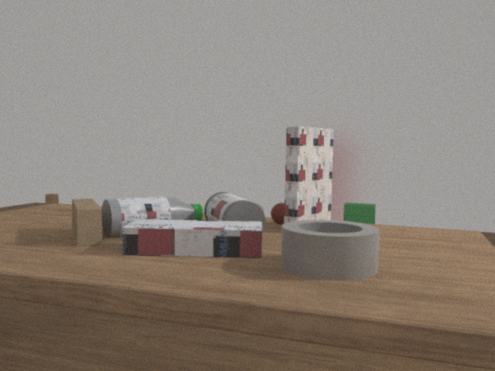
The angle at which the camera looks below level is 5°.
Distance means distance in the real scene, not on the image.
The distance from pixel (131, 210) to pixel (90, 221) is 2.7 inches.
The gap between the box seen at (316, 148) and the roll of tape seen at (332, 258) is 6.2 inches.
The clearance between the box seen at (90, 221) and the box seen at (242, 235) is 1.8 inches.
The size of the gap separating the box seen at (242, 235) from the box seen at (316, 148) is 4.9 inches.
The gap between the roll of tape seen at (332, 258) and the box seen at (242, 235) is 1.2 inches.
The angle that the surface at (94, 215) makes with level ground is 90°.
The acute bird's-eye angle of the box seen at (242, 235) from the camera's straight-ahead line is 89°.
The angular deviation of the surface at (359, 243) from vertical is 0°.
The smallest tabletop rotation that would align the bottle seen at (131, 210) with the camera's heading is 58°.
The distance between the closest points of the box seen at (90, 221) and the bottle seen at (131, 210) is 0.3 inches.
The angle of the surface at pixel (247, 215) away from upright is 0°.
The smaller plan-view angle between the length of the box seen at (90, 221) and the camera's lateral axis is 67°.
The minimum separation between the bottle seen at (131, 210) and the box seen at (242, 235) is 1.6 inches.
